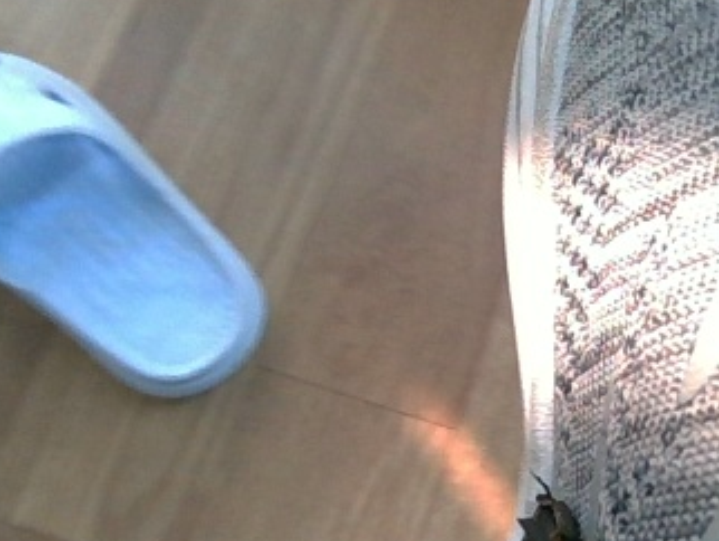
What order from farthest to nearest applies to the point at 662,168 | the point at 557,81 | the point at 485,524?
the point at 485,524 → the point at 557,81 → the point at 662,168

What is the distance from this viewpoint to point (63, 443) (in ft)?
1.518

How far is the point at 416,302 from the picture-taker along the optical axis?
46.2cm

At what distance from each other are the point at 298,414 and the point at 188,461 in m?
0.058

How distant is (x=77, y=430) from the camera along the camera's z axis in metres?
0.464

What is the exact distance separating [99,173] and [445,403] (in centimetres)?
21.3

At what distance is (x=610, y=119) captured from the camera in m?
0.101

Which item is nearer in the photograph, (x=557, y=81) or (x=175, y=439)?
(x=557, y=81)

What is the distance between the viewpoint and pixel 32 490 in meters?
0.459

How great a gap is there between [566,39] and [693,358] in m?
0.059

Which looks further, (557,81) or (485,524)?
(485,524)

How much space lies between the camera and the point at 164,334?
1.512 feet

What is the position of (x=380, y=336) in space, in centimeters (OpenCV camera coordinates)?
(1.2, 3.4, 45.8)

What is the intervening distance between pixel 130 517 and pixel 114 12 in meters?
0.277

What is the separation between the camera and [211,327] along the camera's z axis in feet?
1.511

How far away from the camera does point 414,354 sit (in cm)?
45.4

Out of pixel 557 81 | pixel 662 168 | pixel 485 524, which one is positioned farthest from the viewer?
pixel 485 524

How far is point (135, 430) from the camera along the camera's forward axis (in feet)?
1.510

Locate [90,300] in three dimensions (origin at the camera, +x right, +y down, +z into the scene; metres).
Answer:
(-0.131, 0.016, 0.466)

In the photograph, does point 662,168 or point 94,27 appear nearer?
point 662,168

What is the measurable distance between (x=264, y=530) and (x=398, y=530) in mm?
66

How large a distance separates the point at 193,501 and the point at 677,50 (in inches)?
15.57

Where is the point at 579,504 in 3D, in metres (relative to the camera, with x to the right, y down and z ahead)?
(0.021, 0.023, 0.084)
